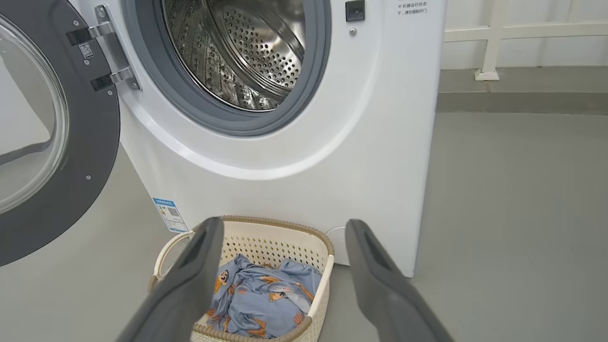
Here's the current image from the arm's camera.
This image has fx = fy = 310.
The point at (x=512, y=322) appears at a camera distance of 48.6 cm.
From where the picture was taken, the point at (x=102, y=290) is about 62.2 cm away.
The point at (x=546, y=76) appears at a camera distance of 103.4 cm.
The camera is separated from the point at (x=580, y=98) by 93.8 cm.
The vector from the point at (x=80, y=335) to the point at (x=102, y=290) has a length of 10.0 cm.
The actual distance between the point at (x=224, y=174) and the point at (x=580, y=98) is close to 103.3 cm.
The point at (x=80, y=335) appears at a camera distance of 54.0 cm.
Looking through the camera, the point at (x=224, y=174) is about 54.4 cm away.
